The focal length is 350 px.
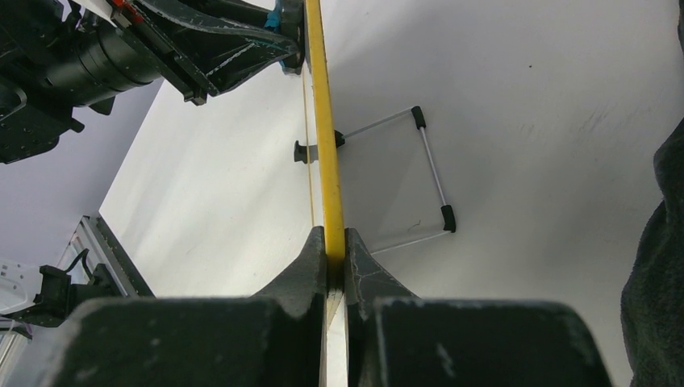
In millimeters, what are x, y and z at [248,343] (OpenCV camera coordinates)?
(-9, 14, 32)

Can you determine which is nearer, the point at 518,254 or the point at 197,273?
the point at 518,254

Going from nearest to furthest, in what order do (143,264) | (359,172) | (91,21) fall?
(91,21), (359,172), (143,264)

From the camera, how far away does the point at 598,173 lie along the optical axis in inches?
11.24

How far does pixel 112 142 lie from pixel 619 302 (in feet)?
3.280

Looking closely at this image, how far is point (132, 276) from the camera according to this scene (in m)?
0.651

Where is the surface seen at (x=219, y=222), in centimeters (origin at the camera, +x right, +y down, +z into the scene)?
(-18.9, 4.4, 54.7)

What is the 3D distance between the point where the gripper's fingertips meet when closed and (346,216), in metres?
0.264

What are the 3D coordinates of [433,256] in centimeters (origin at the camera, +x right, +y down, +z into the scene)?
(9.2, 6.1, 34.3)

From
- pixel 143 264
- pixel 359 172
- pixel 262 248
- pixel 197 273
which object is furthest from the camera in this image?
pixel 143 264

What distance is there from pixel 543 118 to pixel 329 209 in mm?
297

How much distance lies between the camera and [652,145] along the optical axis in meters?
0.271

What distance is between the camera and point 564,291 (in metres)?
0.277

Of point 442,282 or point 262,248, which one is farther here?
point 262,248

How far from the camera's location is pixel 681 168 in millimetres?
151

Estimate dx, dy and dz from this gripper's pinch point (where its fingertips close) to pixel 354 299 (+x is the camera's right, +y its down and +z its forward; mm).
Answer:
(5, 6, -72)

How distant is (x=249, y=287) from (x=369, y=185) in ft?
0.715

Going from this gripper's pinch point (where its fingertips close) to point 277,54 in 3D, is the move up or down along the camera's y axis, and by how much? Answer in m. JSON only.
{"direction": "up", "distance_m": 0.137}

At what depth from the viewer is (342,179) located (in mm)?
433

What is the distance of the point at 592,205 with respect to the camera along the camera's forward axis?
282 mm

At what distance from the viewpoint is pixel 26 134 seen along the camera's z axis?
29.7 centimetres

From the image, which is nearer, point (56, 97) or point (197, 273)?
point (56, 97)

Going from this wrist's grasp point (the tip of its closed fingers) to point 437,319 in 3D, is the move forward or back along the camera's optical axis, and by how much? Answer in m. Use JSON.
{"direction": "back", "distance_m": 0.116}

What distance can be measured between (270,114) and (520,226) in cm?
39.5

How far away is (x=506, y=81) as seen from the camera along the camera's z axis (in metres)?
0.351

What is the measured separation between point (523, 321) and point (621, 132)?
33.6cm

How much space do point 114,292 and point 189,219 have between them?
22.8 cm
